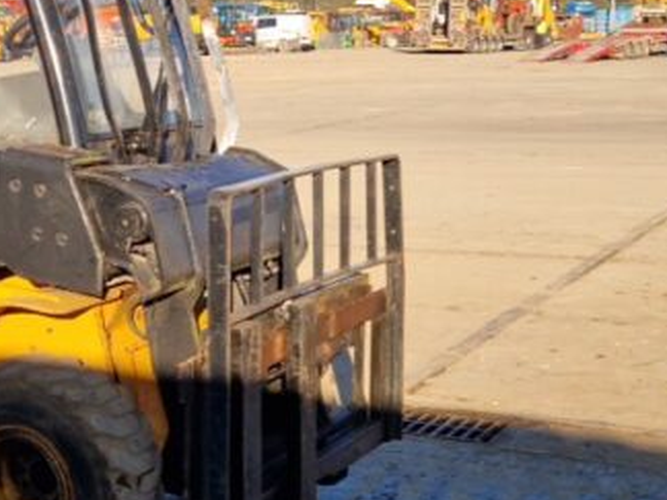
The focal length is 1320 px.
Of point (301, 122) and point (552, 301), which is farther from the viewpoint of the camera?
point (301, 122)

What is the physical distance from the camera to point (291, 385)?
4.09m

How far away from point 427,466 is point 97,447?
6.90 ft

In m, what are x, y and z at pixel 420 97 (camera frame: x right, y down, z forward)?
(1.83, -3.24, 28.59)

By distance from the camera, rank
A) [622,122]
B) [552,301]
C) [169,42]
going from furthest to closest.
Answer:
[622,122], [552,301], [169,42]

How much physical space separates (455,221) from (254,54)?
4873cm

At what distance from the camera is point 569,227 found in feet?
38.4

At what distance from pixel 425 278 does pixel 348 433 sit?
5001 millimetres

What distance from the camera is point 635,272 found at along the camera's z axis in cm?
967

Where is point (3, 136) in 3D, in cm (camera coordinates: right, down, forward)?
(-107, -37, 418)

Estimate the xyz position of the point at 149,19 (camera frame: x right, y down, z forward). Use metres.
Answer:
(-0.65, -0.81, 4.61)

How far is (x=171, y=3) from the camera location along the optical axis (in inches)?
187

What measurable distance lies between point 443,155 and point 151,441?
13940mm

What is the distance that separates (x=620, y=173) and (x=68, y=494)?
12.2m

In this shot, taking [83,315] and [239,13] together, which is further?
[239,13]

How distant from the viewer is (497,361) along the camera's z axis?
7.33m

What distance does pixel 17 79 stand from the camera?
427 centimetres

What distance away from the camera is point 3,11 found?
4.26 metres

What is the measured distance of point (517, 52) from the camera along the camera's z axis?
52286 mm

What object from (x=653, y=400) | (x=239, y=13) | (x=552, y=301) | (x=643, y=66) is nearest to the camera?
(x=653, y=400)

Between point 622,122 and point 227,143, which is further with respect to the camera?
point 622,122

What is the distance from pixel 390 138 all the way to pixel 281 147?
1.90m

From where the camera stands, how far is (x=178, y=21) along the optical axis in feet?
15.7
